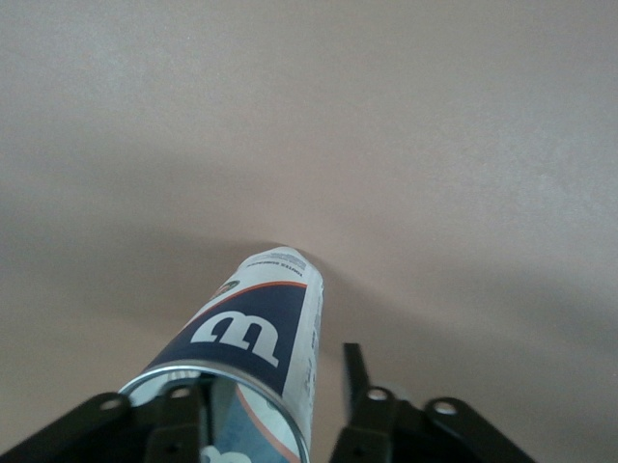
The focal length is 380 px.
**The gripper must shift which way to line up with the can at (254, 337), left or right?**
left

**Along the viewing direction, how far away is the can in millimeters?**
160

**Up or down from the gripper's aim in the wrist cam: how far to the can in millimeters?**
up 19

